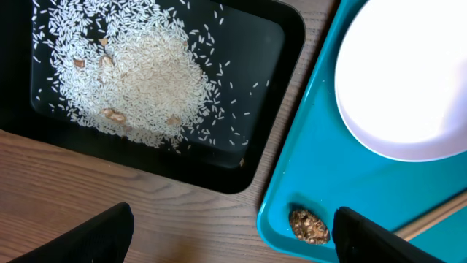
In the pointing direction, the distance still to close between the jaws and the teal tray at pixel (331, 175) is 6.3 in.
In the pointing direction, the distance still to close between the jaws and the white plate at pixel (401, 66) is 6.7 in.
Compared with the jaws, the teal tray at pixel (331, 175) is off to the right.
To face the white plate at pixel (401, 66) head-on, the hand should translate 6.6 in to the right and 1.1 in up.
